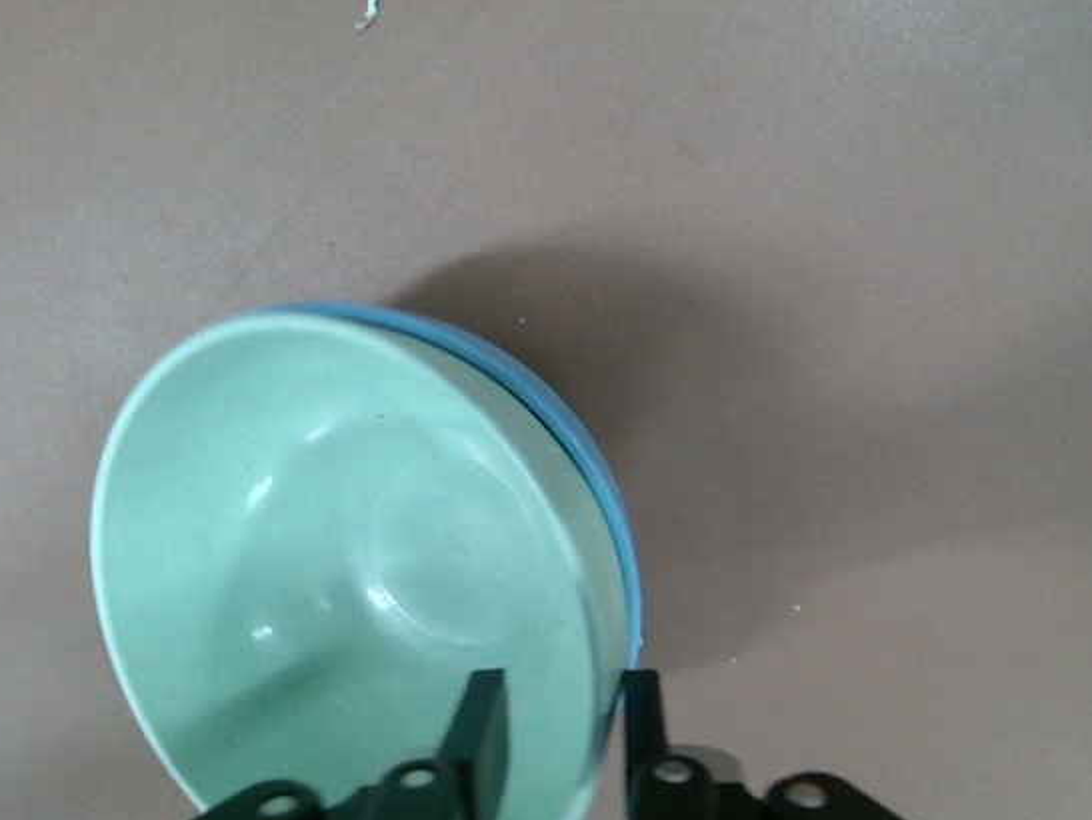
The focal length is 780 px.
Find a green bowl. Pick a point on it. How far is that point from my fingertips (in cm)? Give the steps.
Where the fingertips would meet: at (562, 712), depth ~ 16.4 cm
Green bowl: at (339, 527), depth ~ 21.3 cm
Forward = object depth - fingertip depth = 21.3 - 16.4 = 4.9 cm
Right of the fingertips ~ -6.5 cm
Down from the fingertips ~ -3.3 cm
Straight-line distance = sqrt(forward**2 + right**2 + down**2) = sqrt(4.9**2 + (-6.5)**2 + (-3.3)**2) = 8.8 cm
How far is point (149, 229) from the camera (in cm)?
21.3
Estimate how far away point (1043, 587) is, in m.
0.21
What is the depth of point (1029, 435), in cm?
19.6
